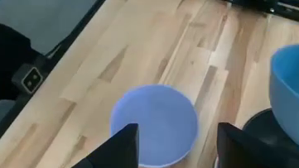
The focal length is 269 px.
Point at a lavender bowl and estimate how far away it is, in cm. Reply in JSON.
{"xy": [155, 125], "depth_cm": 48.6}
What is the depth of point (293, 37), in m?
0.656
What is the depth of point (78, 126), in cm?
52.1
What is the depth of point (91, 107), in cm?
54.4
